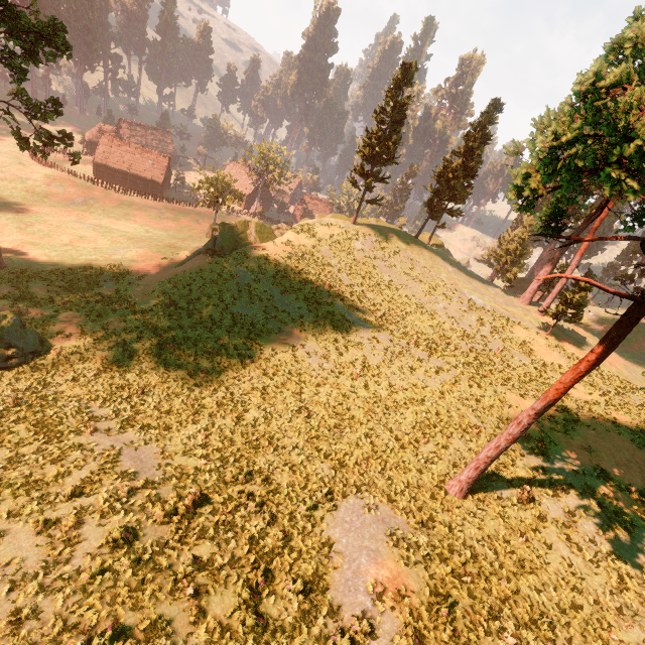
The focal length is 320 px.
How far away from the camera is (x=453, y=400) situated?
62.4 ft

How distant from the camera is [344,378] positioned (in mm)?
20031

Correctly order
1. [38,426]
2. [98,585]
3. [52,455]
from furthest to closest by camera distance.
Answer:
[38,426], [52,455], [98,585]

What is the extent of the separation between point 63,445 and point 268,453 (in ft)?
27.0

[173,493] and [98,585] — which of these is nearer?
[98,585]

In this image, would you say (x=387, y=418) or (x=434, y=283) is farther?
(x=434, y=283)

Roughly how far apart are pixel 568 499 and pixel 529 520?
259 centimetres

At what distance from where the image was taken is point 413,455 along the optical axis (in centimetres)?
1572

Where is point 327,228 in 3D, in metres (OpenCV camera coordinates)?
(0.53, -10.98, 37.56)

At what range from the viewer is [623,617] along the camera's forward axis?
10430 mm

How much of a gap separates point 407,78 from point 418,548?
127ft

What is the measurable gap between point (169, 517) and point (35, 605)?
367 centimetres

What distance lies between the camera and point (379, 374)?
2028 centimetres

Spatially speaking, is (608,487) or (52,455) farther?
(608,487)

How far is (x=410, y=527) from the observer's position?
12.1 m

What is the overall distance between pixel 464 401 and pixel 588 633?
1026cm

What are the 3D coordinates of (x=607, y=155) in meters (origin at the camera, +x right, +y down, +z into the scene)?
(8.14, -4.77, 9.22)

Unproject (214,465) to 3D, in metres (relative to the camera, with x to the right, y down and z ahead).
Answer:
(-4.60, 6.05, 13.69)

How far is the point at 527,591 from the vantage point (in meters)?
10.9

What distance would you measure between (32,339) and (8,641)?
1750 centimetres

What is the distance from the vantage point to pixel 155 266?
34.0m

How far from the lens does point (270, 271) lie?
28.1 meters

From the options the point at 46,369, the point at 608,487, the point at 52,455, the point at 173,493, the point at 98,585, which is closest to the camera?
the point at 98,585
